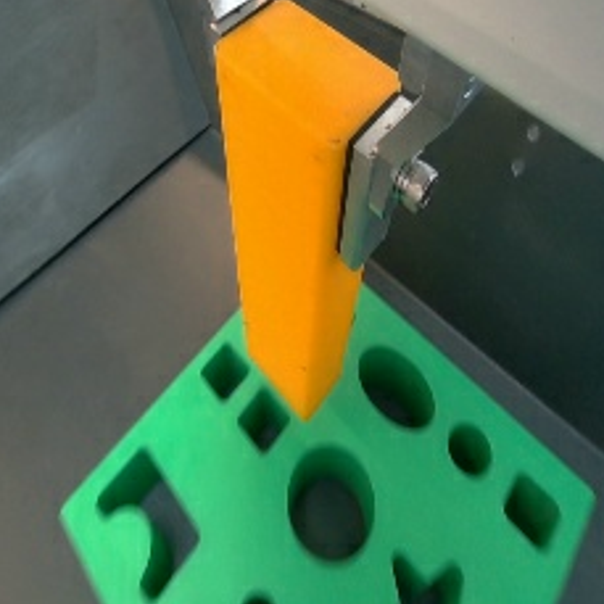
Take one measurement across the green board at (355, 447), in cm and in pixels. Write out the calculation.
Actual size ≈ 26.9 cm
Edges: (117, 447), (542, 447)
Size in pixels = 542 − 117 = 425 px
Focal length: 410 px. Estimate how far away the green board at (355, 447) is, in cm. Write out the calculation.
Distance from the camera = focal length × actual size ÷ size in pixels = 410 × 26.9 ÷ 425 = 26.0 cm
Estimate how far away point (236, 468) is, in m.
0.257
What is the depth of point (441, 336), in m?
0.347
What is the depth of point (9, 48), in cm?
40.1
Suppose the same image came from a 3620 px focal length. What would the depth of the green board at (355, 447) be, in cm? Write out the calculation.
Distance from the camera = focal length × actual size ÷ size in pixels = 3620 × 26.9 ÷ 425 = 229.1 cm
